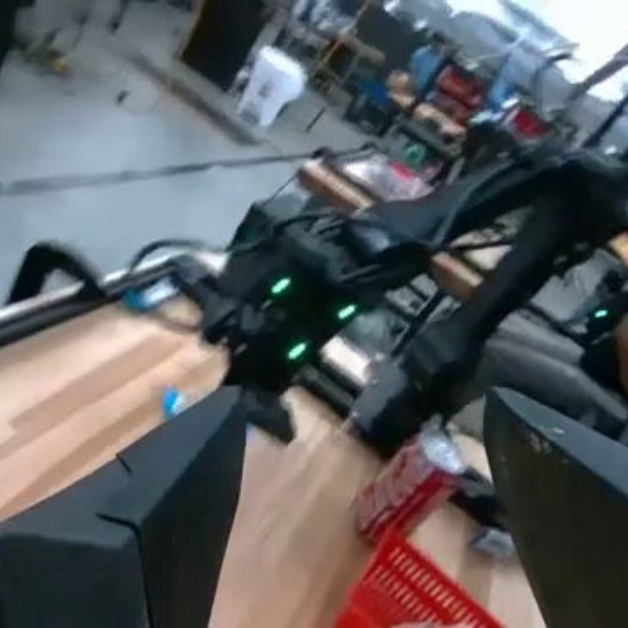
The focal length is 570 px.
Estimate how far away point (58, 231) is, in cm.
235.2
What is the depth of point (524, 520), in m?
0.090
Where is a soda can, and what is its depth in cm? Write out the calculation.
Position in the image: (414, 485)
Edge pixels: (362, 535), (454, 444)
Size in the image = √((454 - 362)² + (535 - 444)²) = 129 px
True size ≈ 13.2 cm
Distance = focal length · true size / size in the image = 570 · 13.2 / 129 = 58.3 cm
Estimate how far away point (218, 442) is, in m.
0.084
